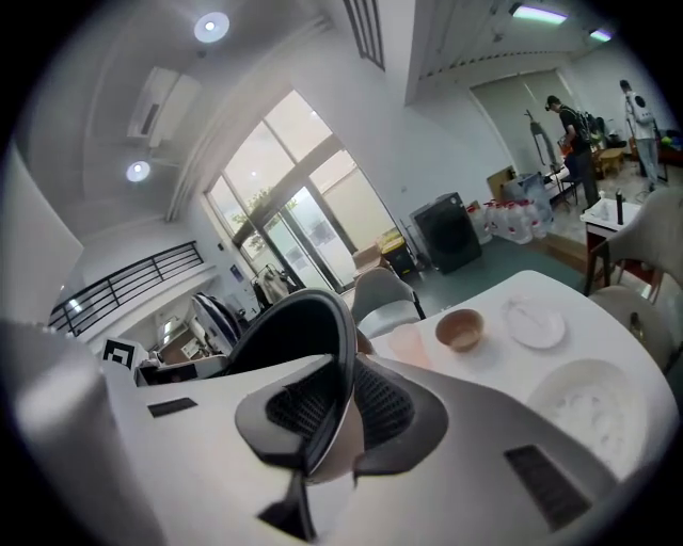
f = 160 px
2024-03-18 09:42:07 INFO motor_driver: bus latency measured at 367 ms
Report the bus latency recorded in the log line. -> The recorded bus latency is 367 ms.
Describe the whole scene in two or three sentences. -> This is a tilted fisheye view of a high-ceilinged indoor space with white walls, tall windows and a black-railed balcony. A gripper with dark ridged pads is in the foreground, beside a white table with dishes and some chairs. In the background, people stand near furniture and bottles are grouped on the floor.
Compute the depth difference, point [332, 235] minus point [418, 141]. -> About 141 centimeters further away.
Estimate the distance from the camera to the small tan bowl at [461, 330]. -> 35 centimeters, roughly.
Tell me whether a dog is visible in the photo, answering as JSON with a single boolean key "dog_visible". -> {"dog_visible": false}
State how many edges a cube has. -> A cube has 12 edges.
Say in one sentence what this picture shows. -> A gripper holds a dark, rounded object near a white table with dishes on it, in a bright room with tall windows.
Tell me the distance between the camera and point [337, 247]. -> Approximately 365 centimeters.
